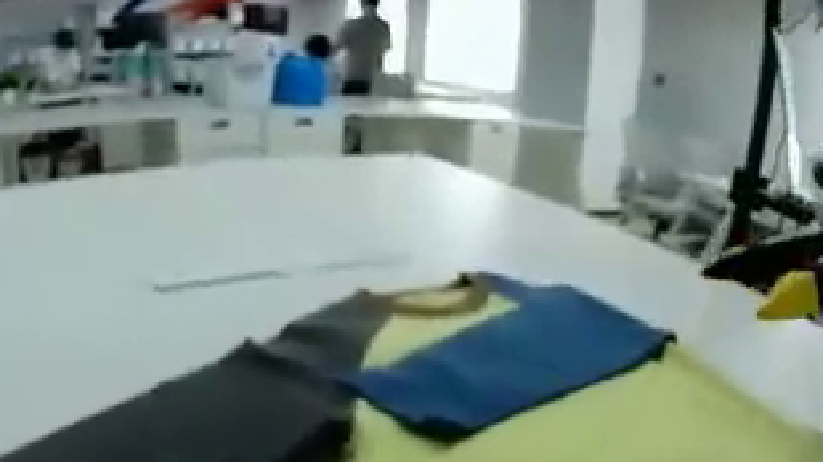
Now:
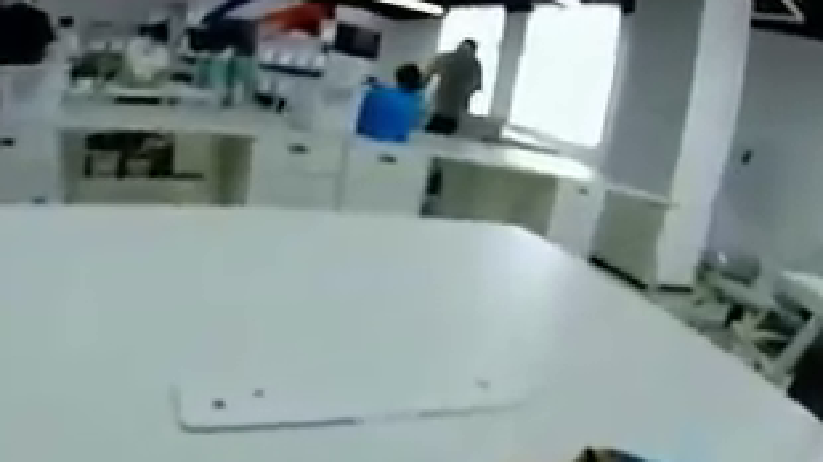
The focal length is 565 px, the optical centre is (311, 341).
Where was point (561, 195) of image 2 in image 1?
[476, 136]
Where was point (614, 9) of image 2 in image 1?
out of view
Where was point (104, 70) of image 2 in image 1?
[24, 80]
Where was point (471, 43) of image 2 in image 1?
[372, 0]
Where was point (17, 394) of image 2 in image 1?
[27, 292]
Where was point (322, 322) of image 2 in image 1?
[250, 226]
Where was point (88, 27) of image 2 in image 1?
[2, 42]
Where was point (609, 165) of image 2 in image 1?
[522, 104]
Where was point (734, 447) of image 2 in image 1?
[603, 275]
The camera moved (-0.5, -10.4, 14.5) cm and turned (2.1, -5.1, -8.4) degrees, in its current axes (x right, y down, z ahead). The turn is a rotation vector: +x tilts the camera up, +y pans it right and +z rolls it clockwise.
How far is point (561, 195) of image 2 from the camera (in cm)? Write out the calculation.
In image 1: (476, 136)
Lens distortion: too large to triangulate
Depth: about 268.6 cm
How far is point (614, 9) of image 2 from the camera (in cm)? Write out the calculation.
In image 1: out of view, so can't triangulate
Depth: about 404.7 cm
